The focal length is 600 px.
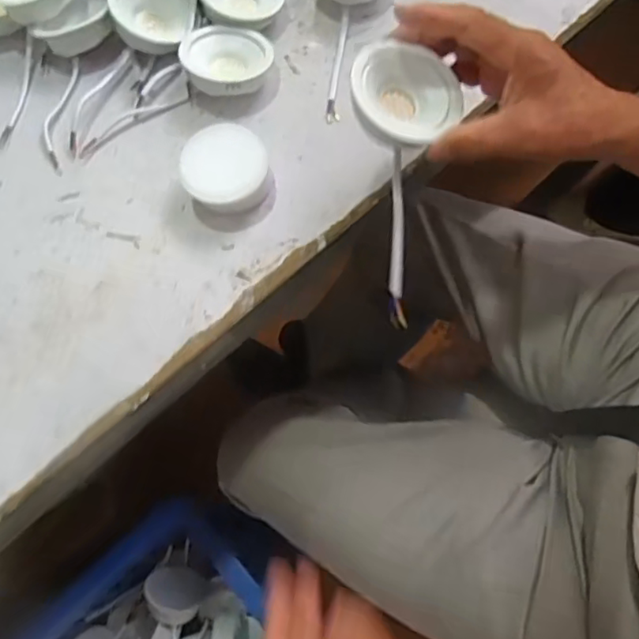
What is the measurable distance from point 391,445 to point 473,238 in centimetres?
20.5

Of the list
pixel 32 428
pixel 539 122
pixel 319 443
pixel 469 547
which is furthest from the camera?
pixel 319 443

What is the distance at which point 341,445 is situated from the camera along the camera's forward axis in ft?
1.79

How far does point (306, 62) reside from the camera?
475 mm

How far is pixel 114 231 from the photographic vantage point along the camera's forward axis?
17.47 inches

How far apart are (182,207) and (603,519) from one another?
0.35 m

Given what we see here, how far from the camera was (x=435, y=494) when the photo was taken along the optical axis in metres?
0.49

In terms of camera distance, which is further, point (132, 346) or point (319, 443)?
point (319, 443)

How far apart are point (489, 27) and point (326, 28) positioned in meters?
0.21

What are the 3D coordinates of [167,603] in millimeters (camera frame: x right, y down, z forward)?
(-171, 316, 729)

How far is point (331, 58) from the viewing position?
18.85 inches

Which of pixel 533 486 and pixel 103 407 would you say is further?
pixel 533 486

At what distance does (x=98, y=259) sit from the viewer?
1.437ft

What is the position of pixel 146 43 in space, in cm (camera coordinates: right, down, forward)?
(-13.8, -22.1, 45.9)

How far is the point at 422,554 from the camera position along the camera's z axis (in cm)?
46.3

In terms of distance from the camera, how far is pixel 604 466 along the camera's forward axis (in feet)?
1.31

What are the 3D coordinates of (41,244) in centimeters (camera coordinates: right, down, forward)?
(-20.5, -5.7, 44.6)

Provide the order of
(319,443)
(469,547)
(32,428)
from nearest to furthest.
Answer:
(32,428) → (469,547) → (319,443)

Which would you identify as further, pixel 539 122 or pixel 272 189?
pixel 272 189

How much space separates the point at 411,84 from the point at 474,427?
0.31 metres

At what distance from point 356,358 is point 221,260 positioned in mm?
389

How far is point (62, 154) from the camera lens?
1.515 ft
